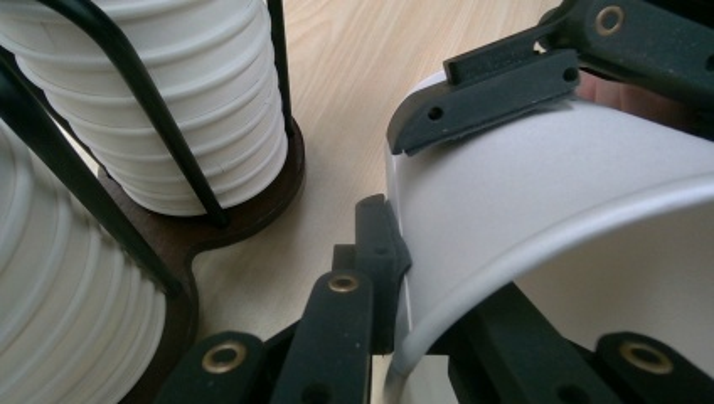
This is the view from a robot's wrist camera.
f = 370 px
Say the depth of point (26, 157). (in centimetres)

Roughly 8.7 cm.

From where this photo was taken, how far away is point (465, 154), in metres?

Roughly 0.086 m.

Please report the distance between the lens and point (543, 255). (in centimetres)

Roughly 6.1 cm.

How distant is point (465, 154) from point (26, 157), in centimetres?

Roughly 10.5 cm.

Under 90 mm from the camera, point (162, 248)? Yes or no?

No.

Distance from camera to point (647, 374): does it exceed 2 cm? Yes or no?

Yes.

